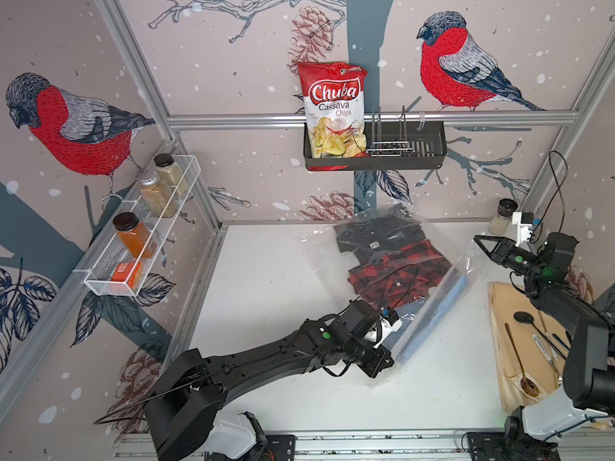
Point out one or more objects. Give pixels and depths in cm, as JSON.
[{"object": "spice jar black lid", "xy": [162, 160], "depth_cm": 81.5}, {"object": "small orange box", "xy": [124, 272], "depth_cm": 67.9}, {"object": "orange sauce jar", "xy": [132, 232], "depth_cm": 67.2}, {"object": "pepper grinder black cap", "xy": [506, 207], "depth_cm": 112.3}, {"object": "red Chuba cassava chips bag", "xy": [333, 94], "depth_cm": 83.0}]
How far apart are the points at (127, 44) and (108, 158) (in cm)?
28.6
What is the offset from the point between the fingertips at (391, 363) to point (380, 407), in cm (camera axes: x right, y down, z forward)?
-2.3, 12.7, 4.4
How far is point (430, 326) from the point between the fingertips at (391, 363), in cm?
14.2
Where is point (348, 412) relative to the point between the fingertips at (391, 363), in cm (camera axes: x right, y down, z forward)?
-10.4, 13.5, 3.4
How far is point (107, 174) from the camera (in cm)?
76.0
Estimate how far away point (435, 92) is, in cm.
93.5
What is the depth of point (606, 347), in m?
0.470
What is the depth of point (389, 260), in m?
1.083
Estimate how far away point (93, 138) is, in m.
0.720
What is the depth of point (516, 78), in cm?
90.1
